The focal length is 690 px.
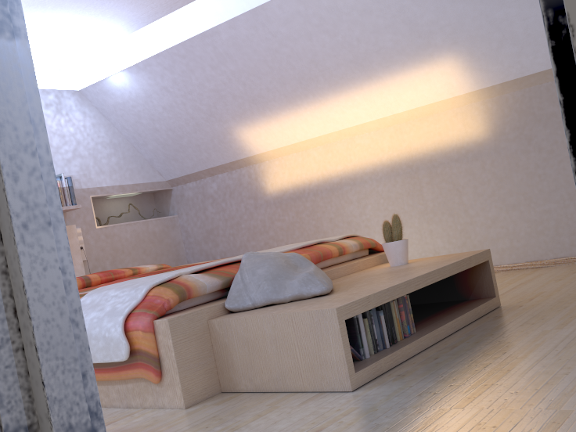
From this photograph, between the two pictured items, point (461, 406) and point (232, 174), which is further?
point (232, 174)

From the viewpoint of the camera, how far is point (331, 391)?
253 centimetres

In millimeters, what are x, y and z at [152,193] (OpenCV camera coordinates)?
(-1410, -231, 7171)

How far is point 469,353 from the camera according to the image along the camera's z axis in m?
2.72

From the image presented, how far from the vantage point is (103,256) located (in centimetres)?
619

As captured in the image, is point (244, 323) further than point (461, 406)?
Yes

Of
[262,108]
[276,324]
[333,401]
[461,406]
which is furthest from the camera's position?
[262,108]

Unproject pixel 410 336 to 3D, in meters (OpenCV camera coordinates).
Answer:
(0.53, 0.52, 2.99)

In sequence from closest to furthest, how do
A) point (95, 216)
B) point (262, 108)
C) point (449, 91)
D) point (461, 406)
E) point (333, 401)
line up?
point (461, 406)
point (333, 401)
point (449, 91)
point (262, 108)
point (95, 216)

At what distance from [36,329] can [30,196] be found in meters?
0.21

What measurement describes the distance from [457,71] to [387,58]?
498 mm

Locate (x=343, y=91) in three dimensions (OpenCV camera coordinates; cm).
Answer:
(43, -95, 535)

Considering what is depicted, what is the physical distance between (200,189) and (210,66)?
1540 mm

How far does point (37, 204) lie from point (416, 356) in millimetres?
2063

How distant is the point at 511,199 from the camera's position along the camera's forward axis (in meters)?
4.98

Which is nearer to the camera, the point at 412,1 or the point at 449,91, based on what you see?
the point at 412,1

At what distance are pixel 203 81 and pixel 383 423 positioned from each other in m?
4.17

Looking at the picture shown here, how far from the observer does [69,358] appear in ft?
3.59

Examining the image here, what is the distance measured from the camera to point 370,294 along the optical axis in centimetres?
267

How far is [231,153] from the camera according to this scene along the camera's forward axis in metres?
6.32

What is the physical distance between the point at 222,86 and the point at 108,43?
1002mm

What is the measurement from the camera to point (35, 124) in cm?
113

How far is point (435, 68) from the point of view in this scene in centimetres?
494
